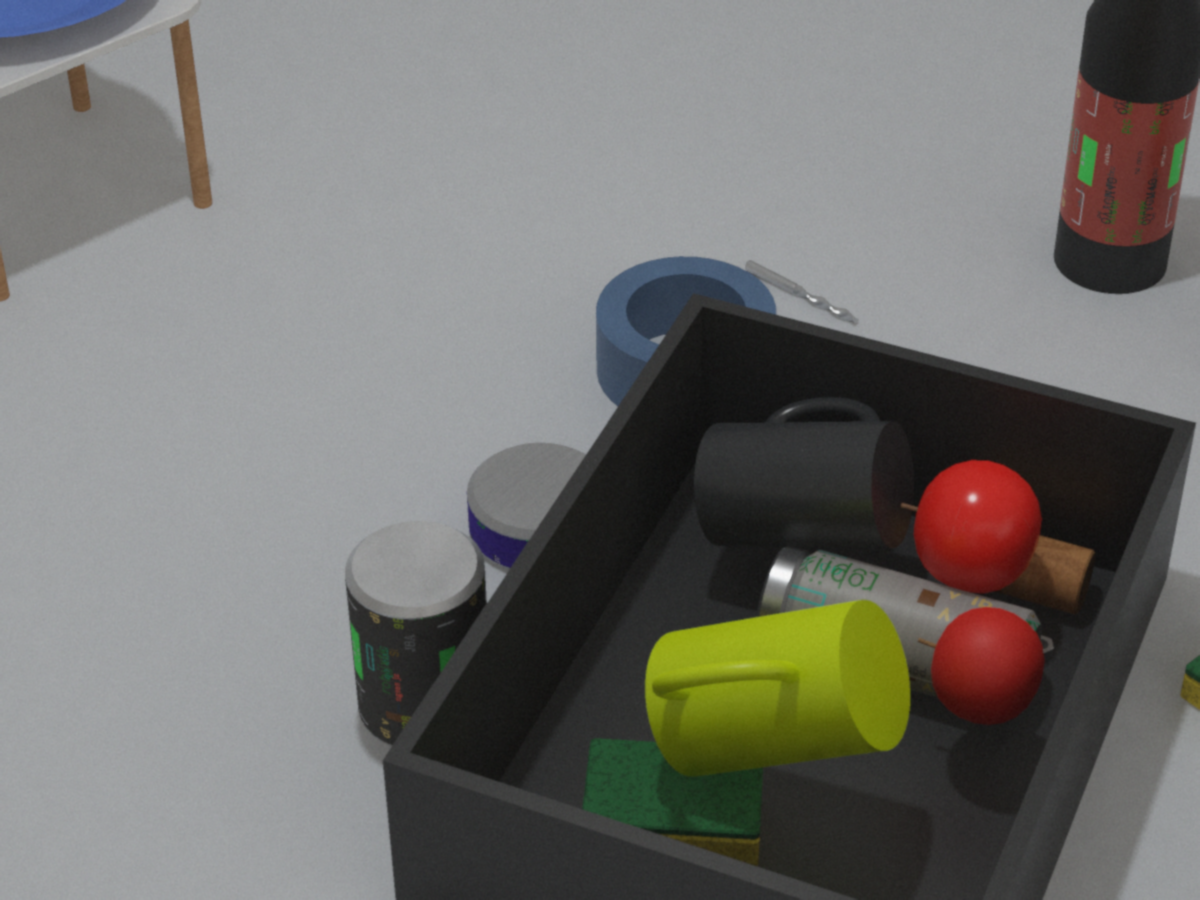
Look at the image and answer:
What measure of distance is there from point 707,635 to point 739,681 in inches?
1.55

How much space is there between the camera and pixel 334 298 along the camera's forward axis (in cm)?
170.3

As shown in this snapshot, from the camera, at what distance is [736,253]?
68.41 inches

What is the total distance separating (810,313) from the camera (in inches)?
66.43

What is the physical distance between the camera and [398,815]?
1255mm

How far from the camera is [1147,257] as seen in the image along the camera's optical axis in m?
1.69

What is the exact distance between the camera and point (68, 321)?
66.40 inches

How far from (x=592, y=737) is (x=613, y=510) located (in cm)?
13.0

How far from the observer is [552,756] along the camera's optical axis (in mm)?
1391

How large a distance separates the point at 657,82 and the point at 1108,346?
0.43 metres

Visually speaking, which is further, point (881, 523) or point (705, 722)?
point (881, 523)

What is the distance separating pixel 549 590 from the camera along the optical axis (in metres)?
1.37

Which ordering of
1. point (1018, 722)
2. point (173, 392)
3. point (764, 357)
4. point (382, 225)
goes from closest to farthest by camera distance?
point (1018, 722) < point (764, 357) < point (173, 392) < point (382, 225)

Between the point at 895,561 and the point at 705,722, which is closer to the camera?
the point at 705,722

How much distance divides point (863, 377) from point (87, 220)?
0.59 meters

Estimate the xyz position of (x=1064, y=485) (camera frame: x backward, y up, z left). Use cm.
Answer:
(-147.1, -2.0, -26.7)

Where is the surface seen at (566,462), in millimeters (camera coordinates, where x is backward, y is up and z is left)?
(-1524, -7, 20)
